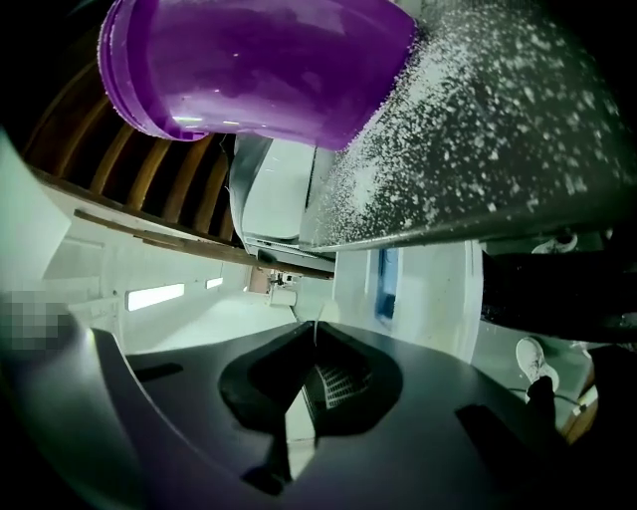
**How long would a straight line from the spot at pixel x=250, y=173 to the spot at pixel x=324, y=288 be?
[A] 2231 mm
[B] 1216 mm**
A

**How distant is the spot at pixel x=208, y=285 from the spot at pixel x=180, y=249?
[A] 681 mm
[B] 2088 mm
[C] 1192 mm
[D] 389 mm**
B

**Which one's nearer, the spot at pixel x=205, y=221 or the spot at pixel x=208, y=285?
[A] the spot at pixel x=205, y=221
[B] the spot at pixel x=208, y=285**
A

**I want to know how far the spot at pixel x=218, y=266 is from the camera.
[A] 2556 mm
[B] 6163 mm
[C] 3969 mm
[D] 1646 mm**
C

